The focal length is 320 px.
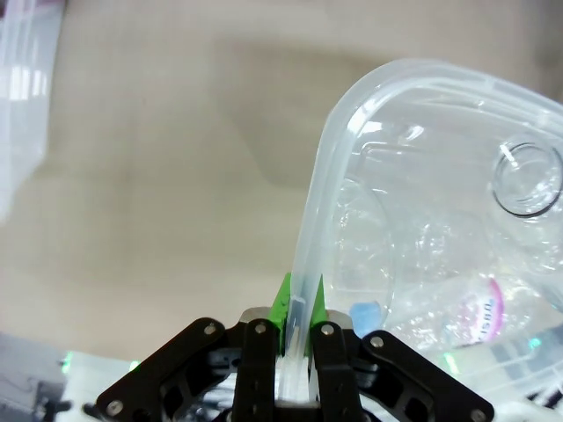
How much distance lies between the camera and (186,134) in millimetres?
271

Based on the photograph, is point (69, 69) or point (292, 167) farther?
point (292, 167)

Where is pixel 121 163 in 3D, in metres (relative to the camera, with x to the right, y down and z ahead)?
(-0.138, -0.050, 0.264)

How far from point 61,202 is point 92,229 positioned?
42 mm

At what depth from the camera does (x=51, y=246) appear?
27.7cm

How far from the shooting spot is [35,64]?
0.653 feet

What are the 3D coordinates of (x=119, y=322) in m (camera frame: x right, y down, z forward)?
(-0.188, 0.126, 0.341)

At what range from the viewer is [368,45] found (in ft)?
0.90

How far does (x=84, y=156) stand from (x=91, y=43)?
102 mm

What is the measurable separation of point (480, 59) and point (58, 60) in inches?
18.23

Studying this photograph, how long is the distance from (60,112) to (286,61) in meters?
0.21

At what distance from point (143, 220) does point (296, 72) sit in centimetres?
20.2

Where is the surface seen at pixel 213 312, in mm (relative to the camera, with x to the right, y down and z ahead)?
(-73, 114, 367)

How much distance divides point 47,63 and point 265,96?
20.4 centimetres

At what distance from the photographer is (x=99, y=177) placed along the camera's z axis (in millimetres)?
264

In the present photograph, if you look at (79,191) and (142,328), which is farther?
(142,328)

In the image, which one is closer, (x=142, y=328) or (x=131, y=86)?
(x=131, y=86)

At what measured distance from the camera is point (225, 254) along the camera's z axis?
33.4 centimetres

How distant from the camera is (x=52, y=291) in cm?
29.9

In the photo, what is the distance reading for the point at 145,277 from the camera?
0.32 metres

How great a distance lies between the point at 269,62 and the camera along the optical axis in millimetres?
263
